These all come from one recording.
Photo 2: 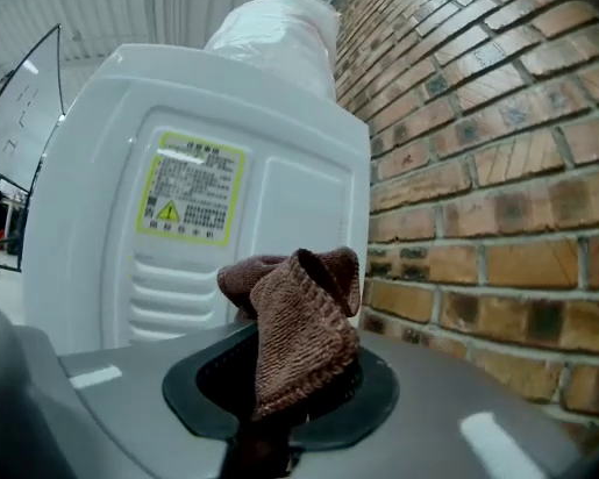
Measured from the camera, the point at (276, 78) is 0.12m away.
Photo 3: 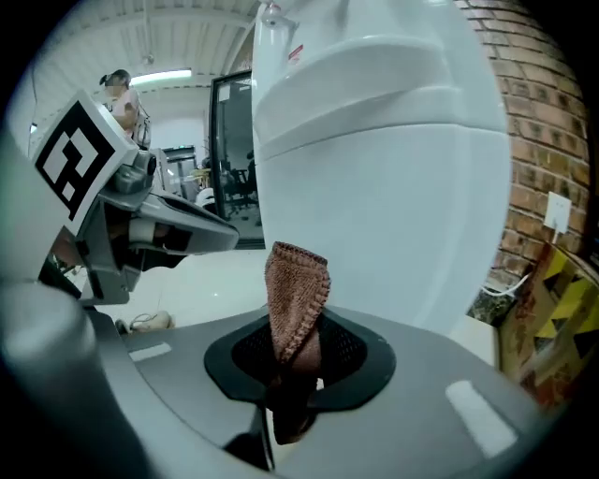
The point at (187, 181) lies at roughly 3.09m from the camera.
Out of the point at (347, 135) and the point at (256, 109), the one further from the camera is the point at (256, 109).
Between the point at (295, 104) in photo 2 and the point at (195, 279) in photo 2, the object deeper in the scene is the point at (295, 104) in photo 2.
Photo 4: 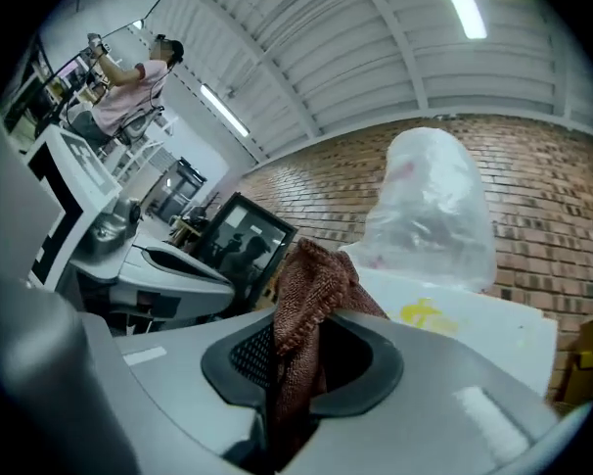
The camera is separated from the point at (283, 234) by 0.72m.
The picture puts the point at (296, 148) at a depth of 2.12m.
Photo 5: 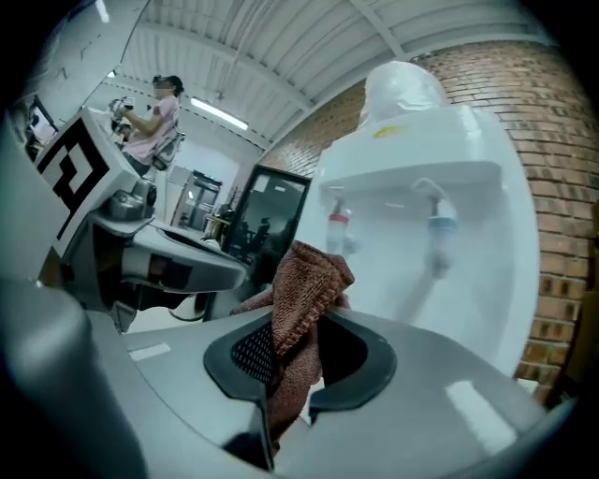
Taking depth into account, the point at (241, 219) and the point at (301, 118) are 2.14m apart.
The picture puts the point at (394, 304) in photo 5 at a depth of 0.13m.
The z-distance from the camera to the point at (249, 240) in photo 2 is 0.11m.
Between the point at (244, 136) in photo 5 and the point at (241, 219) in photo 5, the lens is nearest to the point at (241, 219) in photo 5.
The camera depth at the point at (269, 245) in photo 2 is 0.12m.
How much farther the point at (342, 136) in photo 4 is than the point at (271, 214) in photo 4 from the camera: 0.70m.
